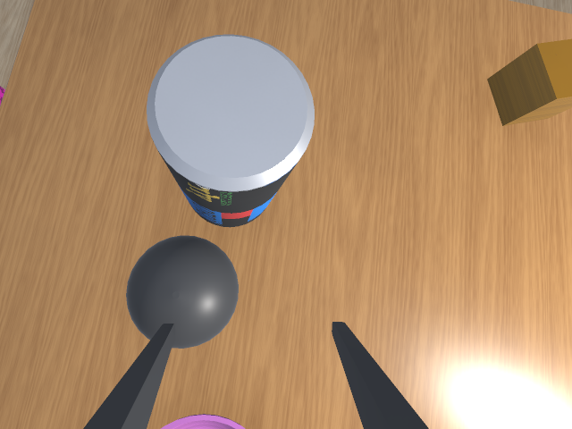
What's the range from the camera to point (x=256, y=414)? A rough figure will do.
21 cm.
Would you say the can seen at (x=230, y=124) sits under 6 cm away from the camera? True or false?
False.
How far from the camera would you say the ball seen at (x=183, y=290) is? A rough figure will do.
15 cm.
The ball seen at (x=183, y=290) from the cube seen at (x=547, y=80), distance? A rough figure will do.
29 cm.
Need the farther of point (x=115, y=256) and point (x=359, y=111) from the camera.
Point (x=359, y=111).
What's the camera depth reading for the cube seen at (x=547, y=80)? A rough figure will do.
25 cm.
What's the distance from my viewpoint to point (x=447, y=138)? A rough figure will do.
28 cm.
